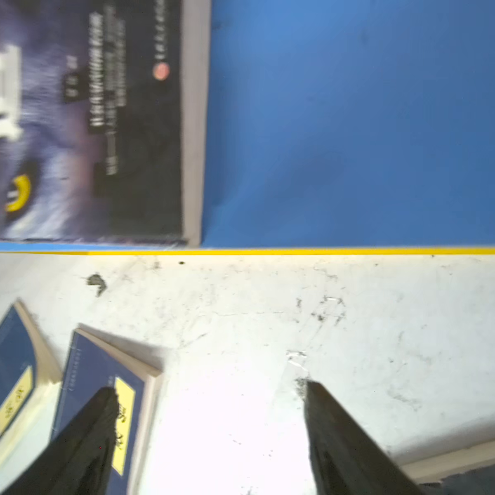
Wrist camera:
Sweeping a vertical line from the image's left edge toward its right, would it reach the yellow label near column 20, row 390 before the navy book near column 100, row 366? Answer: yes
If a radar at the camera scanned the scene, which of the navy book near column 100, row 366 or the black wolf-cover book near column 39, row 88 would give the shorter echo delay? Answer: the black wolf-cover book
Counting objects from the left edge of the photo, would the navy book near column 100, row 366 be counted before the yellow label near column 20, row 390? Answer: no
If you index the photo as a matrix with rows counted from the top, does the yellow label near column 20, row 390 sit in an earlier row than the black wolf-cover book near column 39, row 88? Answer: no
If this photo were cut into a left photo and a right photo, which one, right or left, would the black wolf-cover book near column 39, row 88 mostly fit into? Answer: left
